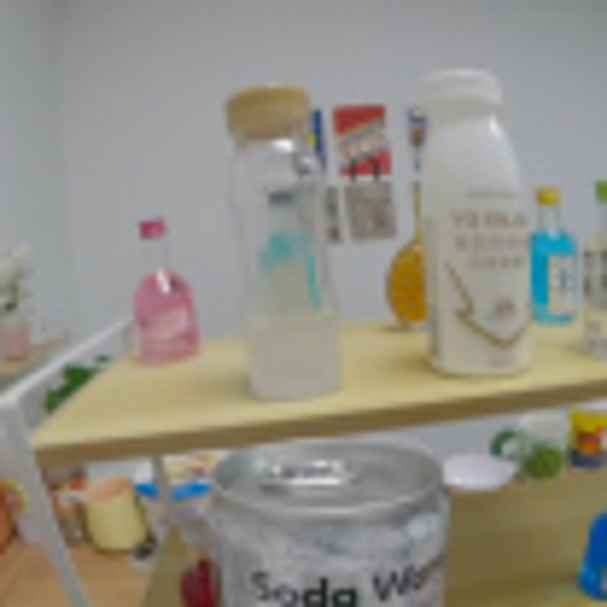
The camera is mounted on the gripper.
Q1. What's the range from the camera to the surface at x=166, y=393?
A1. I'd estimate 10.3 inches.

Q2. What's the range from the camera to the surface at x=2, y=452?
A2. I'd estimate 25.4 inches.

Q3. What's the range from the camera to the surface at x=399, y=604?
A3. I'd estimate 3.1 inches.

